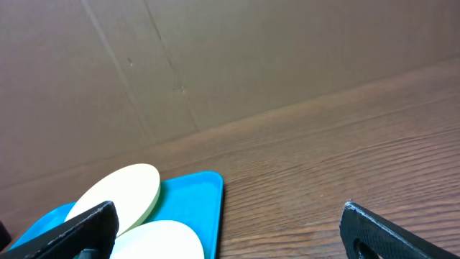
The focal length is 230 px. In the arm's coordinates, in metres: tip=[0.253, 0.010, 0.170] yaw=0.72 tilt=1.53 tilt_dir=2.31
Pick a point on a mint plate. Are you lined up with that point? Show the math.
Mint plate: pixel (162, 241)
Going straight down, the gripper lands: below the image
Gap right in the image ≈ -0.159 m
Gap up in the image ≈ 0.152 m
Image right, in the arm's axes = (cos(yaw), sin(yaw)) = (cos(0.72), sin(0.72)) = (0.752, 0.659)
Image up, in the arm's axes = (-sin(yaw), cos(yaw)) = (-0.659, 0.752)
Move = gap right × image right + gap up × image up = -0.159 × (0.752, 0.659) + 0.152 × (-0.659, 0.752) = (-0.220, 0.010) m
Goal = tip + move = (0.253, 0.010) + (-0.220, 0.010) = (0.033, 0.020) m
Distance to move = √((-0.220)² + 0.010²) = 0.220 m
Lined up (within 0.02 m)? 0.220 ≥ 0.02, so no
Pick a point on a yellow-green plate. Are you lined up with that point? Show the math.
Yellow-green plate: pixel (123, 191)
Going straight down, the gripper lands: below the image
Gap right in the image ≈ -0.285 m
Gap up in the image ≈ 0.292 m
Image right, in the arm's axes = (cos(yaw), sin(yaw)) = (cos(0.72), sin(0.72)) = (0.752, 0.659)
Image up, in the arm's axes = (-sin(yaw), cos(yaw)) = (-0.659, 0.752)
Move = gap right × image right + gap up × image up = -0.285 × (0.752, 0.659) + 0.292 × (-0.659, 0.752) = (-0.407, 0.032) m
Goal = tip + move = (0.253, 0.010) + (-0.407, 0.032) = (-0.154, 0.042) m
Distance to move = √((-0.407)² + 0.032²) = 0.408 m
Lined up (within 0.02 m)? 0.408 ≥ 0.02, so no
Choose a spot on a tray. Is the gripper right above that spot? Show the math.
Tray: pixel (198, 191)
Going straight down, the gripper lands: below the image
Gap right in the image ≈ -0.120 m
Gap up in the image ≈ 0.249 m
Image right, in the arm's axes = (cos(yaw), sin(yaw)) = (cos(0.72), sin(0.72)) = (0.752, 0.659)
Image up, in the arm's axes = (-sin(yaw), cos(yaw)) = (-0.659, 0.752)
Move = gap right × image right + gap up × image up = -0.120 × (0.752, 0.659) + 0.249 × (-0.659, 0.752) = (-0.254, 0.108) m
Goal = tip + move = (0.253, 0.010) + (-0.254, 0.108) = (-0.001, 0.118) m
Distance to move = √((-0.254)² + 0.108²) = 0.276 m
Lined up (within 0.02 m)? 0.276 ≥ 0.02, so no
